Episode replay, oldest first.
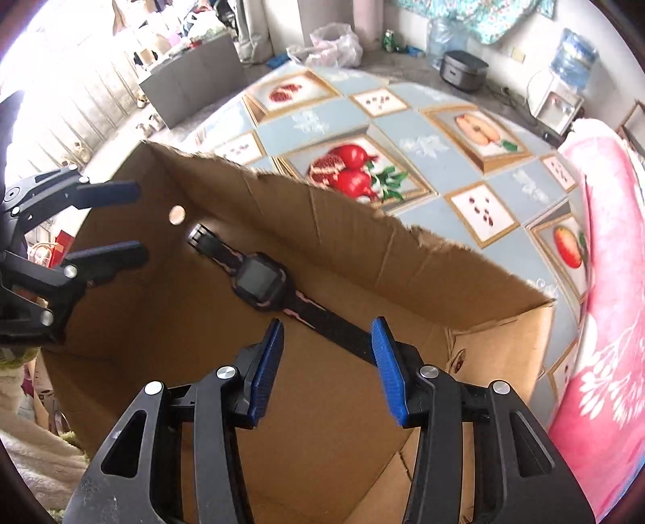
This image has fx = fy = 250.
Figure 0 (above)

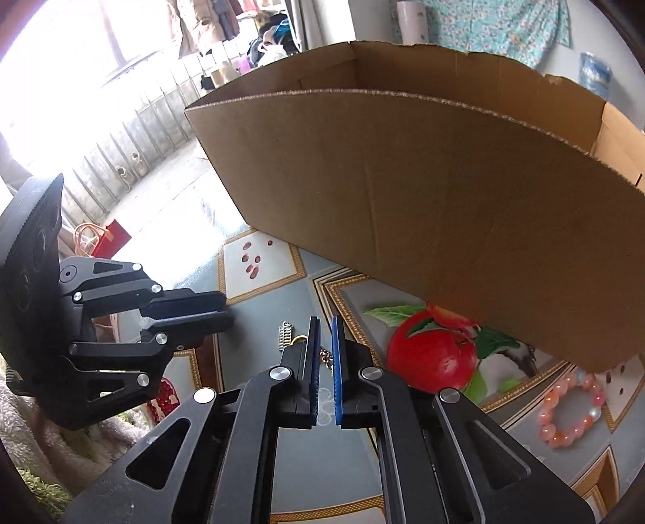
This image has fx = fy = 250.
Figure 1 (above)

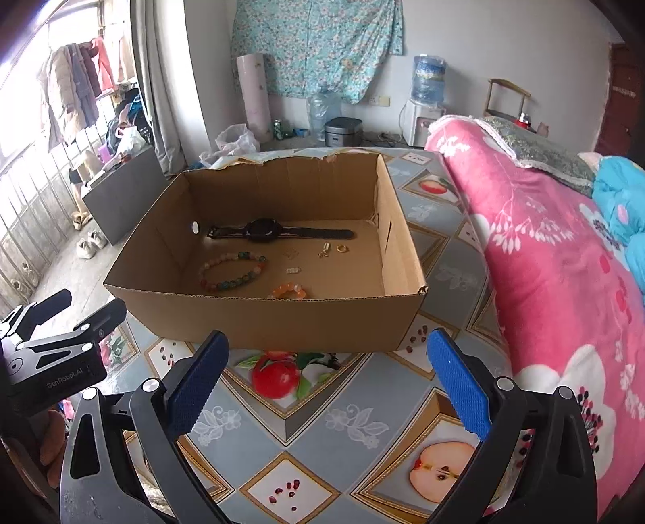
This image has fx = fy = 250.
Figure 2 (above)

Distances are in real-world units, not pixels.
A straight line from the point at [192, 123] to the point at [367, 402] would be 191.4cm long.
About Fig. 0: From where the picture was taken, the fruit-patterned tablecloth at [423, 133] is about 24.2cm away.
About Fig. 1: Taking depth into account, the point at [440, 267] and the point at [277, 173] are 8.9cm apart.
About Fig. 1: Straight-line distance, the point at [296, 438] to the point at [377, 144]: 13.7cm.
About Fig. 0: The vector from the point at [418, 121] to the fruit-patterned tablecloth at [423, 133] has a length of 2.5cm.
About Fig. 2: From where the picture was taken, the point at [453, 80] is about 134.1cm away.
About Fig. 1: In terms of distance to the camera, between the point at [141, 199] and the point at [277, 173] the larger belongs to the point at [141, 199].
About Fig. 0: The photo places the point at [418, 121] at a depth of 25.0cm.
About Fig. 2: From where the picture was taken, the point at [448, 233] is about 34.3cm away.
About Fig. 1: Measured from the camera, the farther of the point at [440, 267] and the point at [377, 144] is the point at [440, 267].
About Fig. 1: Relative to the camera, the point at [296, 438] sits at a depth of 10.6cm.
